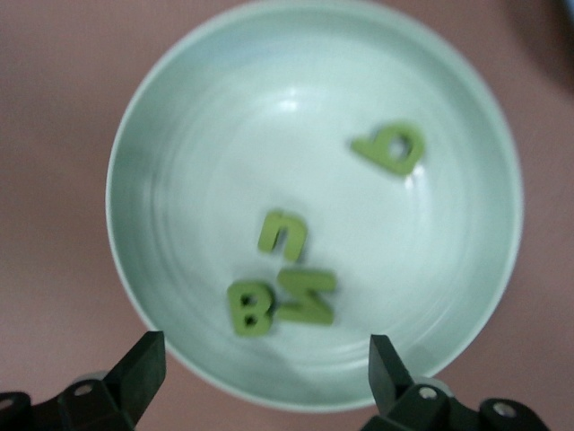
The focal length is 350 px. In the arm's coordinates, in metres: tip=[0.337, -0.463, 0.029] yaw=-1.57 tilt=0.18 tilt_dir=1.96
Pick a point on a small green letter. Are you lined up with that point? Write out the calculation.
Small green letter: pixel (249, 298)
Spot straight below the gripper: (279, 323)
Error right in the image ≈ -0.016 m
Error up in the image ≈ 0.014 m
Image right, in the arm's axes = (cos(yaw), sin(yaw)) = (cos(-1.57), sin(-1.57)) = (0.001, -1.000)
Image up, in the arm's axes = (-sin(yaw), cos(yaw)) = (1.000, 0.001)
Move = error right × image right + error up × image up = -0.016 × (0.001, -1.000) + 0.014 × (1.000, 0.001) = (0.014, 0.016) m
Target = tip + move = (0.337, -0.463) + (0.014, 0.016) = (0.351, -0.447) m
Distance to move = √(0.014² + 0.016²) = 0.021 m
Lined up (within 0.02 m)? 0.021 ≥ 0.02, so no
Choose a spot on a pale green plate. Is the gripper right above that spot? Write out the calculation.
Pale green plate: pixel (239, 126)
Spot straight below the gripper: (279, 323)
Error right in the image ≈ -0.018 m
Error up in the image ≈ 0.106 m
Image right, in the arm's axes = (cos(yaw), sin(yaw)) = (cos(-1.57), sin(-1.57)) = (0.001, -1.000)
Image up, in the arm's axes = (-sin(yaw), cos(yaw)) = (1.000, 0.001)
Move = error right × image right + error up × image up = -0.018 × (0.001, -1.000) + 0.106 × (1.000, 0.001) = (0.106, 0.018) m
Target = tip + move = (0.337, -0.463) + (0.106, 0.018) = (0.443, -0.445) m
Distance to move = √(0.106² + 0.018²) = 0.108 m
Lined up (within 0.02 m)? 0.108 ≥ 0.02, so no
